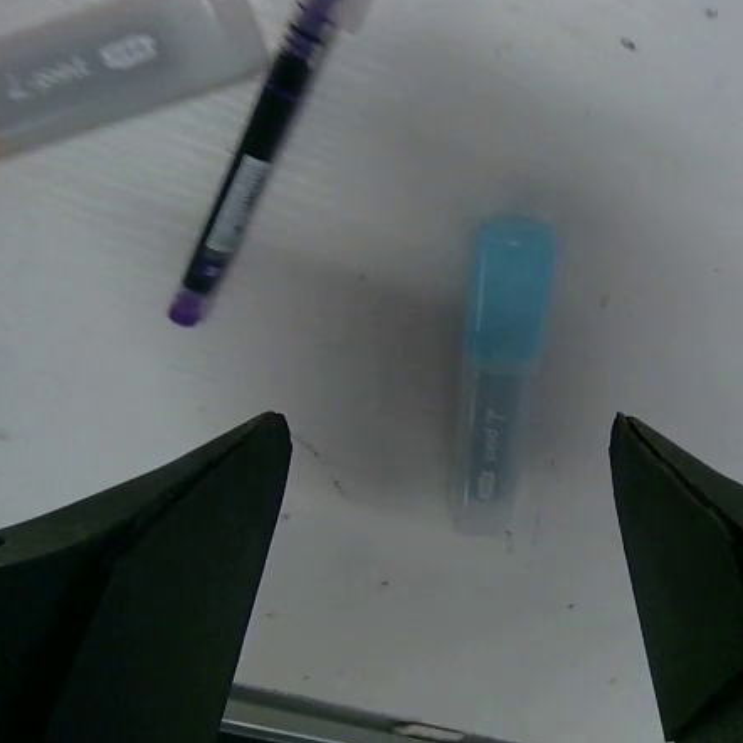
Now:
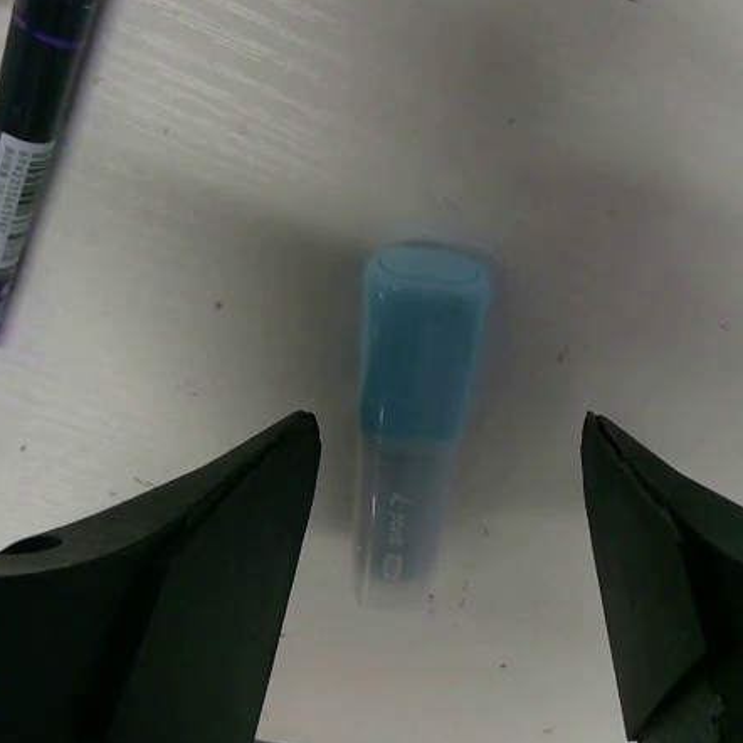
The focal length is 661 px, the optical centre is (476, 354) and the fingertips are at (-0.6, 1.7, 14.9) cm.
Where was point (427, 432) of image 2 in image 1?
[514, 354]
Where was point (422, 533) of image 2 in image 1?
[508, 455]
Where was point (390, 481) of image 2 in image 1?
[487, 398]
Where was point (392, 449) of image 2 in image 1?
[486, 371]
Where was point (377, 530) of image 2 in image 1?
[473, 450]
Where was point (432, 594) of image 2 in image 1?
[510, 530]
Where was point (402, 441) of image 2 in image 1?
[494, 362]
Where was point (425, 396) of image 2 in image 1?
[513, 321]
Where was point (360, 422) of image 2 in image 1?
[466, 345]
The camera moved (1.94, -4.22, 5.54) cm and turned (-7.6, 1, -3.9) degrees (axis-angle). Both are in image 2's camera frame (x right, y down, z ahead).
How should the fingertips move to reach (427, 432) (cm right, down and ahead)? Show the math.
Same point in image 1: (514, 354)
Lens distortion: small
Without the rotation = (514, 354) rotated by (7.6, -1, 3.9) degrees = (506, 268)
Parallax in y = 268 - 432 = -164 px
Pixels from centre = 268 - 354 = -86 px
Depth = (focal length * move down - pixels from centre * move ahead) / parallax = (661 * (-4.22) - (-86) * 5.54) / (-164) = (-2789.42 - (-476.44)) / (-164) = -2312.98 / (-164) = 14.1 cm
Right of the camera = (x - centre x) * depth / focal length = (427 - 476) * 14.1 / 661 = -1.0 cm
Down from the camera = (y - centre y) * depth / focal length = (432 - 354) * 14.1 / 661 = 1.7 cm
From the fingertips = (right, down, depth) - fingertips = (-1.0, 1.7, 14.1) - (-0.6, 1.7, 14.9) = (-0.4, 0.0, -0.8) cm
Between the fingers? yes
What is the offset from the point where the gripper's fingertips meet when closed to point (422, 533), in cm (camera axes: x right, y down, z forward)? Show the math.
Same point in image 1: (508, 455)
Lens distortion: small
Without the rotation = (508, 455) rotated by (7.6, -1, 3.9) degrees = (492, 368)
Parallax in y = 368 - 533 = -165 px
Pixels from centre = 368 - 354 = 14 px
Depth = (focal length * move down - pixels from centre * move ahead) / parallax = (661 * (-4.22) - 14 * 5.54) / (-165) = (-2789.42 - 77.56) / (-165) = -2866.98 / (-165) = 17.4 cm
Right of the camera = (x - centre x) * depth / focal length = (422 - 476) * 17.4 / 661 = -1.4 cm
Down from the camera = (y - centre y) * depth / focal length = (533 - 354) * 17.4 / 661 = 4.7 cm
From the fingertips = (right, down, depth) - fingertips = (-1.4, 4.7, 17.4) - (-0.6, 1.7, 14.9) = (-0.8, 3.0, 2.5) cm
Between the fingers? no
